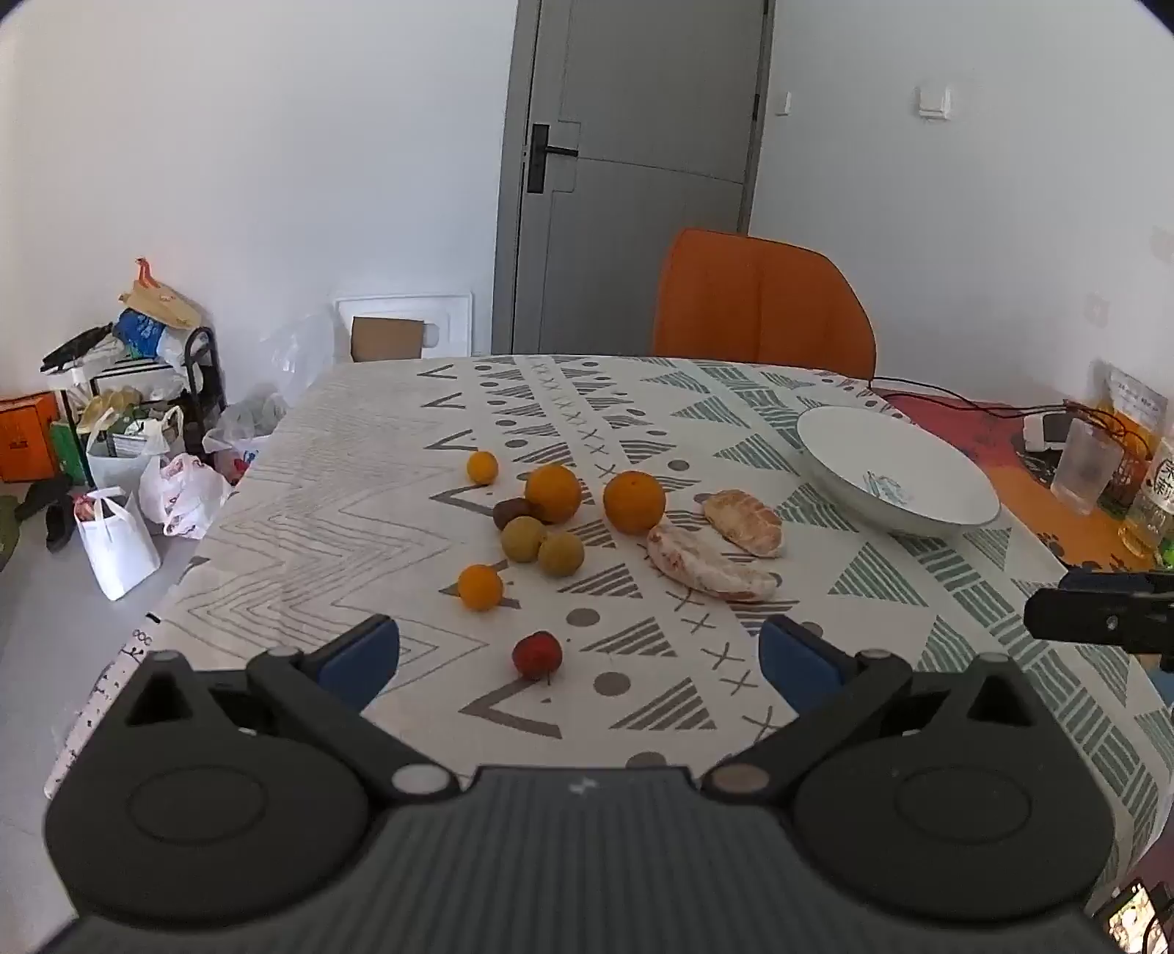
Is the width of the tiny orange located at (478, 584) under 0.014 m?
no
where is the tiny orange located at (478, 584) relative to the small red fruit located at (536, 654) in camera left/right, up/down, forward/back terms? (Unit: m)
0.034 to the left; 0.026 up; 0.039 forward
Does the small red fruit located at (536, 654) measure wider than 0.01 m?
yes
